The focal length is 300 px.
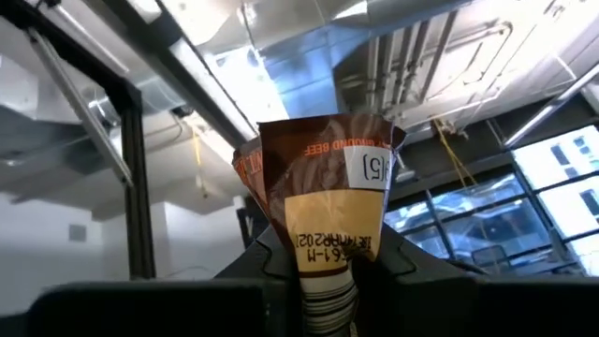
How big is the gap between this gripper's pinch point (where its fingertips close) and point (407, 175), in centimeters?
547.1

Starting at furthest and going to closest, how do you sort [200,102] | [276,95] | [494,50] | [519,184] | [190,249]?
[519,184]
[190,249]
[494,50]
[276,95]
[200,102]

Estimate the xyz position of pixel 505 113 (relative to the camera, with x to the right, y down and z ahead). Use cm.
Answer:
(339.8, -85.3, 492.6)

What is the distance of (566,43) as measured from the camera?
10.764ft

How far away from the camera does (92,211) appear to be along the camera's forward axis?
11.813ft

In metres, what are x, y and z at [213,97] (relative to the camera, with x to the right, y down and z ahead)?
(-0.454, -0.368, 1.641)

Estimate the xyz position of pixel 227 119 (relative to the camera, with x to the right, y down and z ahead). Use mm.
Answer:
(-427, -283, 1853)

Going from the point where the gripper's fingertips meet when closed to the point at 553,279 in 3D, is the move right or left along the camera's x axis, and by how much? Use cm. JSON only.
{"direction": "right", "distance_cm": 2.0}

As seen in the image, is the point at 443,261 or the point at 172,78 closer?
the point at 443,261

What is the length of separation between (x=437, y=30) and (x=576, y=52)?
6.512ft

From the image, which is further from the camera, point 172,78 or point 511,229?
point 511,229

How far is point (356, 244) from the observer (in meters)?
0.068

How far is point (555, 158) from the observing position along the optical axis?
4.582 m

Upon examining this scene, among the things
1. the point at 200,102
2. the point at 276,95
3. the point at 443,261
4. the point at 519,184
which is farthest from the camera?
the point at 519,184

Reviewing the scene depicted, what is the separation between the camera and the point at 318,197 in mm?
69

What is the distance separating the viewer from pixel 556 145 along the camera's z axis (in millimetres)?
4609

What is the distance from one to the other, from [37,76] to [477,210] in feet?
18.234

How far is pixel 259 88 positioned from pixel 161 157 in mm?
1880

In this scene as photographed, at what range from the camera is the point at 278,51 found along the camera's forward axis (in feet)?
6.577

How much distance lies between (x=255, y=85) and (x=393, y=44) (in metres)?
1.472

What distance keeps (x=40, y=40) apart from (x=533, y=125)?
5.319 m

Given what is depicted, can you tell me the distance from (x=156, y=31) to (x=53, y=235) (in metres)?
3.107

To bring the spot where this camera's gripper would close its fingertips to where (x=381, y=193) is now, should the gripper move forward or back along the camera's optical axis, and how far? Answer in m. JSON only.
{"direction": "back", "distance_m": 0.039}

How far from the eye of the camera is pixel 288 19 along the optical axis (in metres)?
1.882

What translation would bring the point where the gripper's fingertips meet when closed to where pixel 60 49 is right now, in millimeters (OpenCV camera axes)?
(-419, -219, 408)

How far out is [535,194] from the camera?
4598mm
